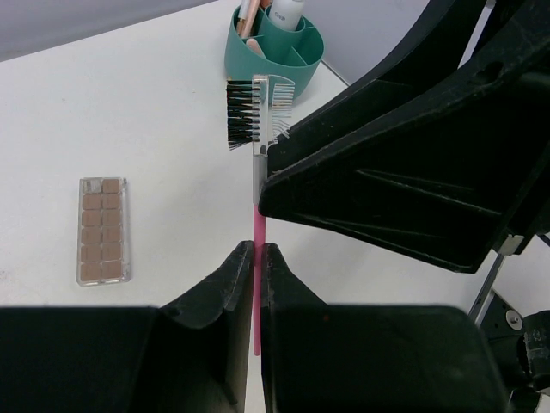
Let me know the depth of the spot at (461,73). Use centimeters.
9.9

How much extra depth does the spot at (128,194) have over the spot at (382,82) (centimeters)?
28.0

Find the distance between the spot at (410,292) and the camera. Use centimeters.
47.5

